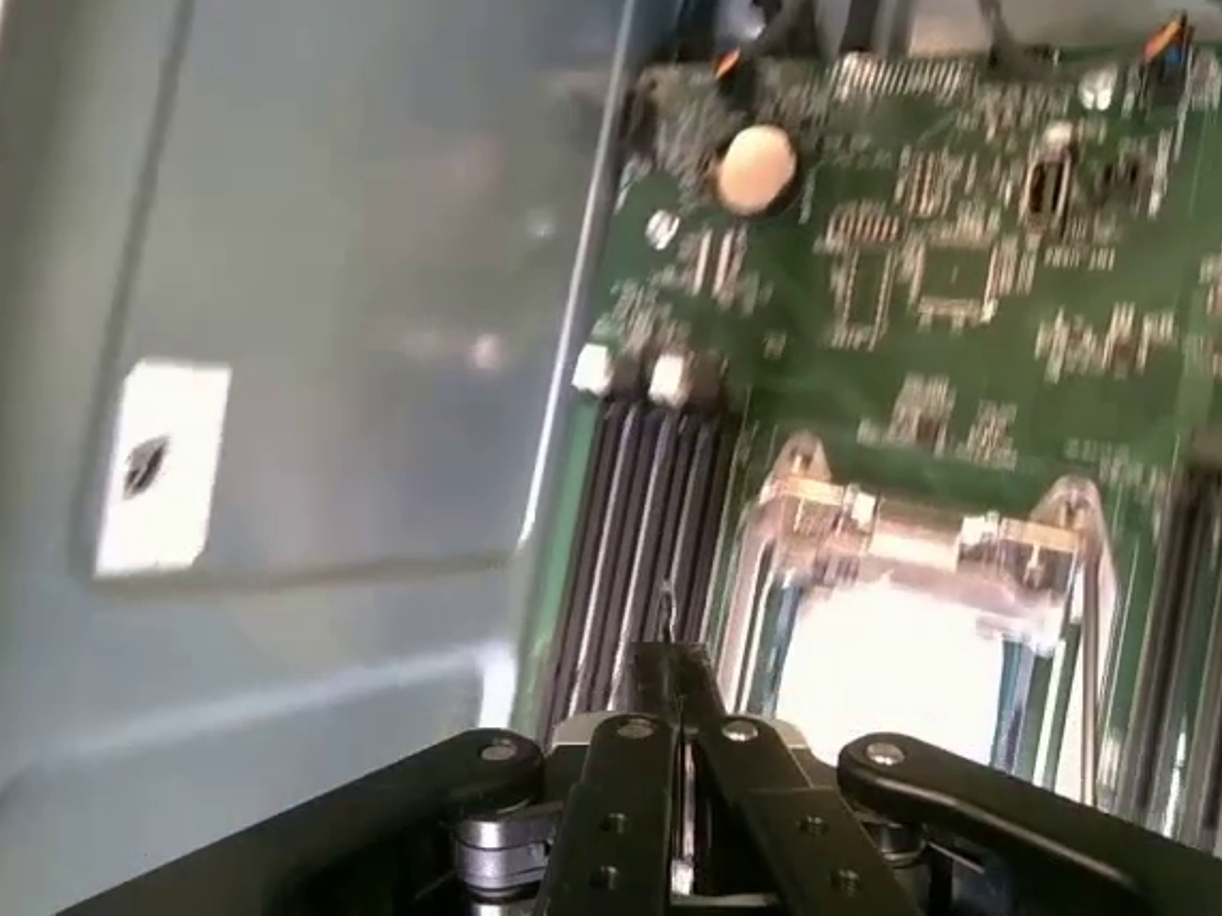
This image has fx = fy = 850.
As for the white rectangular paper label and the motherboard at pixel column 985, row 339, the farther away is the motherboard.
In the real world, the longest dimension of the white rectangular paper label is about 3 centimetres.
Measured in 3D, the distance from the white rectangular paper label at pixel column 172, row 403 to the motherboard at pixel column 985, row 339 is 15 centimetres.
